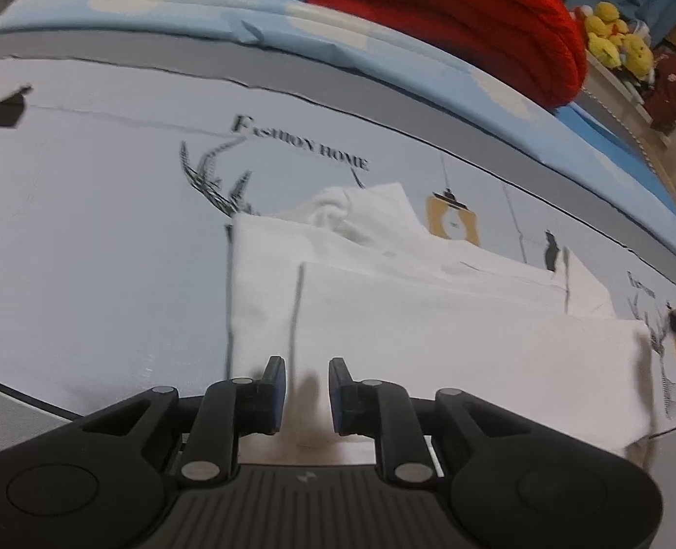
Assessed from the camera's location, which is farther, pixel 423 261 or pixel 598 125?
pixel 598 125

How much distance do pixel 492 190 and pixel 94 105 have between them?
429 millimetres

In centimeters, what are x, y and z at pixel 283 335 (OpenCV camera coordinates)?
(-3.2, 3.6, 21.3)

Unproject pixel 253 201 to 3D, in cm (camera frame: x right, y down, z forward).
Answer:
(-6.3, -5.5, 26.3)

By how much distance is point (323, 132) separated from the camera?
32.8cm

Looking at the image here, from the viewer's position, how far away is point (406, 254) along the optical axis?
0.29m

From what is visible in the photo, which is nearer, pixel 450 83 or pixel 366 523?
pixel 366 523

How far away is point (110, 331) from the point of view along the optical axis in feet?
0.60

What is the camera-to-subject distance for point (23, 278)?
0.562ft

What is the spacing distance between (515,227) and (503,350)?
15.8 cm

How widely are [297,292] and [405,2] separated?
539 millimetres

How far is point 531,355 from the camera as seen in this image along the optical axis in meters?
0.30

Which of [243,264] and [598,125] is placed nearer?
[243,264]

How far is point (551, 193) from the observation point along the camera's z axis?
0.46 m

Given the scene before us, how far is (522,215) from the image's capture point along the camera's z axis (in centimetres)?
39.4

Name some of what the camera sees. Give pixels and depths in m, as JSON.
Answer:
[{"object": "printed bedsheet", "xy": [74, 224], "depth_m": 0.202}]

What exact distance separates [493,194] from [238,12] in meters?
0.39

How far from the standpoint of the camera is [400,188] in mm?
314
